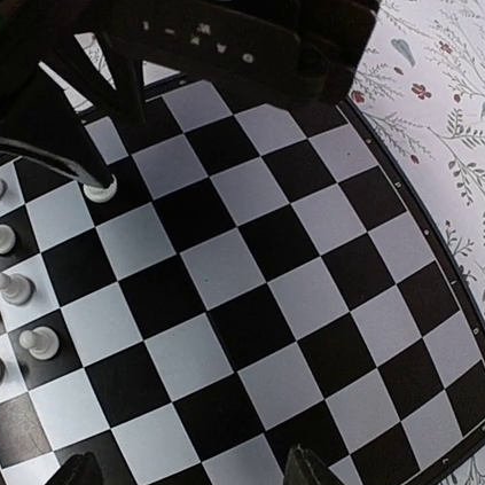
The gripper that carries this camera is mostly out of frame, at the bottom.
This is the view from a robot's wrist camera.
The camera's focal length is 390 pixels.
### Looking at the image, is the white pawn seen at (39, 342) situated on the gripper's left or right?
Going by the photo, left.

### How far is the white pawn seen at (39, 342) beyond where the jaws currently end, along the gripper axis? Round it.
3 inches in the pointing direction.

